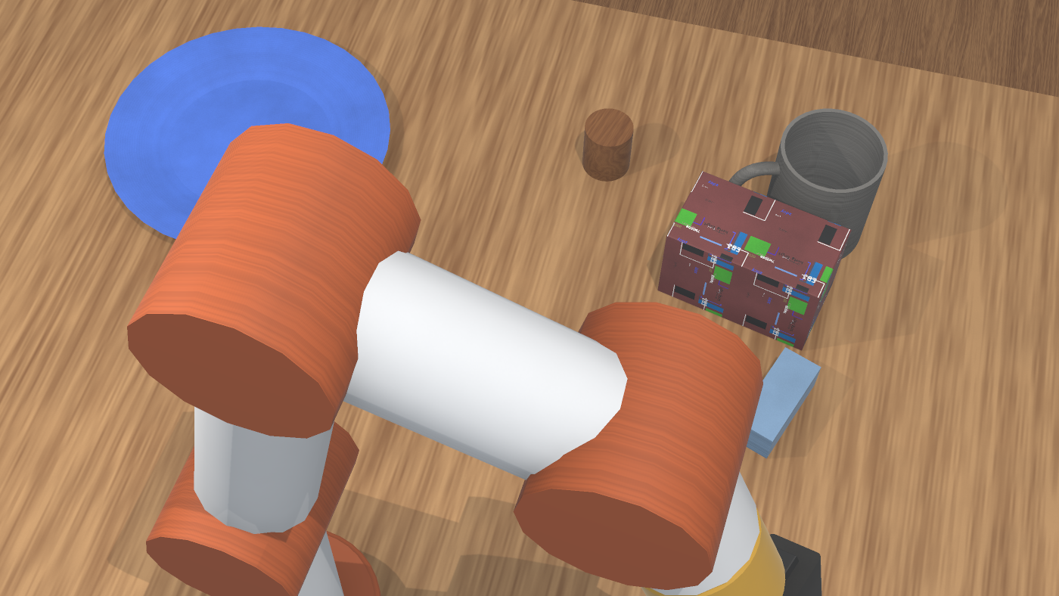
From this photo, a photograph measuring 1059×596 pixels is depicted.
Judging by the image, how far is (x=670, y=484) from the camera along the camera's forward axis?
1.813 feet

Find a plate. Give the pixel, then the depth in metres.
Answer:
[222,101], 1.167 metres

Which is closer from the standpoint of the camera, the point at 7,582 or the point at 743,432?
the point at 743,432

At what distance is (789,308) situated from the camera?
101.5 centimetres

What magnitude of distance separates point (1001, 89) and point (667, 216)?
0.318 metres

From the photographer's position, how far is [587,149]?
1.114 metres

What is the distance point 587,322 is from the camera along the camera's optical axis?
61.3cm

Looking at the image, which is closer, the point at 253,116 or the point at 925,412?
the point at 925,412

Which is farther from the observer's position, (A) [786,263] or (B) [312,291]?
(A) [786,263]

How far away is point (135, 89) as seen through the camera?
3.802 feet

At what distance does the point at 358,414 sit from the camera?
3.341 feet

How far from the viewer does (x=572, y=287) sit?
3.540 feet

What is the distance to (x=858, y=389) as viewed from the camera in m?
1.034

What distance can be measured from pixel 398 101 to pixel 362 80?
0.111ft

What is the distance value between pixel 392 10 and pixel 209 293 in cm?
76.7

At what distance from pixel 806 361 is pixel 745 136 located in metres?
0.230

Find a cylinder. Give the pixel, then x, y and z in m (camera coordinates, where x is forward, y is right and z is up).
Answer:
[607,144], at (1.096, 0.061, 0.119)

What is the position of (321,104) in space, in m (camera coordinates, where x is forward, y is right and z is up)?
(1.166, -0.172, 0.159)

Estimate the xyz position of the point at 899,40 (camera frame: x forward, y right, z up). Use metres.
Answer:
(2.405, 0.627, 0.437)
